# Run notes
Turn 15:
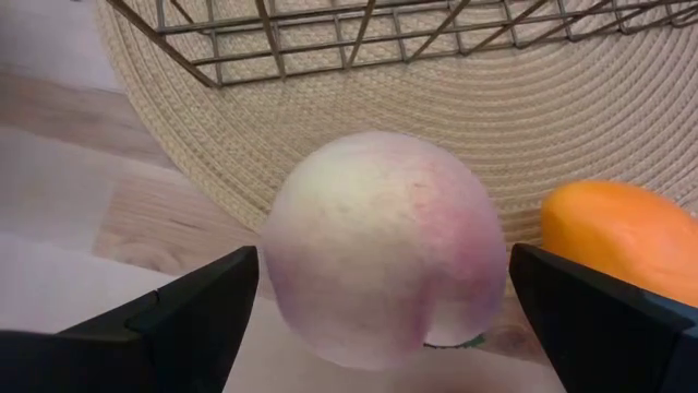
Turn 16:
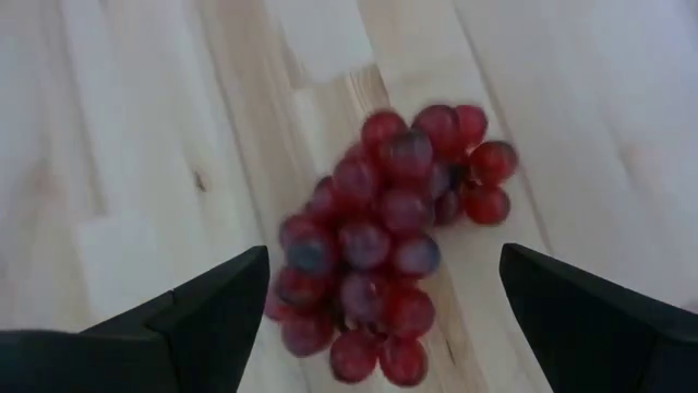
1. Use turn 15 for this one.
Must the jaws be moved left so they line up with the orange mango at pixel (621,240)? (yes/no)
no
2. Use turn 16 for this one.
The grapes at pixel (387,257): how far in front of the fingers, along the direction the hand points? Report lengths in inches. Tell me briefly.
0.5 inches more.
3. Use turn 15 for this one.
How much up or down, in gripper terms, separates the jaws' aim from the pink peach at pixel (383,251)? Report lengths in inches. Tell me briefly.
0.4 inches up in the wrist view.
